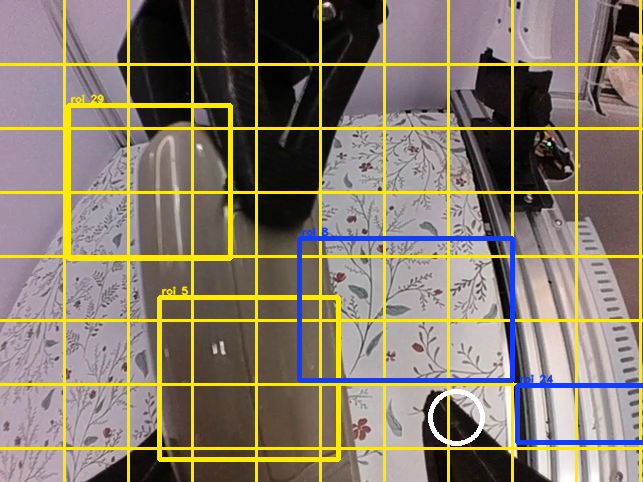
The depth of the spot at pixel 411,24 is 486 mm.
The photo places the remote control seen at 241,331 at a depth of 60 mm.
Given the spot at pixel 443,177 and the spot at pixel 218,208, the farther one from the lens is the spot at pixel 443,177.
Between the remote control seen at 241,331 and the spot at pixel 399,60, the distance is 599 mm.
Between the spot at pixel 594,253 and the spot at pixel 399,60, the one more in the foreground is the spot at pixel 594,253.
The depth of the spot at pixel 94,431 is 269 mm.
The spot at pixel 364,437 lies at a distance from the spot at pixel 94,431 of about 278 mm.
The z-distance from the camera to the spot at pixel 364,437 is 241 mm.
